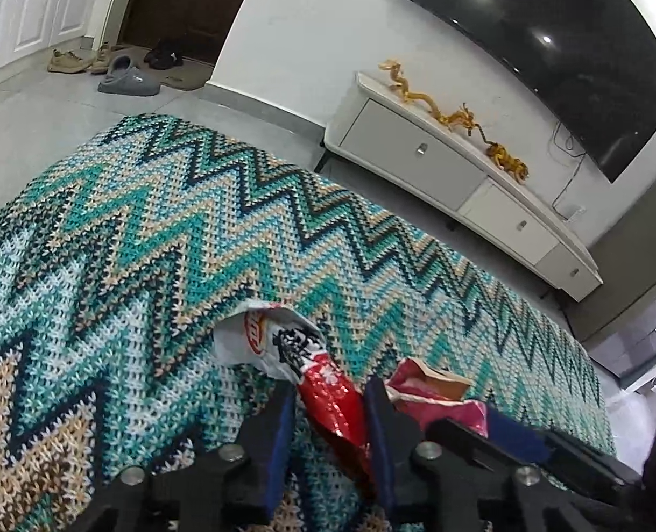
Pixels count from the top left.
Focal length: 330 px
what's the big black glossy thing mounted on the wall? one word TV
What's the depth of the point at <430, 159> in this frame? 1.222 metres.
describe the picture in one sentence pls A black gripper is at a crumpled red and white wrapper over a teal zigzag-patterned woven surface, with a low cabinet, a wall-mounted TV, gold dragon-like ornaments and some shoes by a door behind.
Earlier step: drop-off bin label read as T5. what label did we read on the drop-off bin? The drop-off bin label was T5.
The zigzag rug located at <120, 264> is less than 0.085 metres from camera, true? No.
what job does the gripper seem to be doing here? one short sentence It looks like it's picking up empty wrappers in a living room.
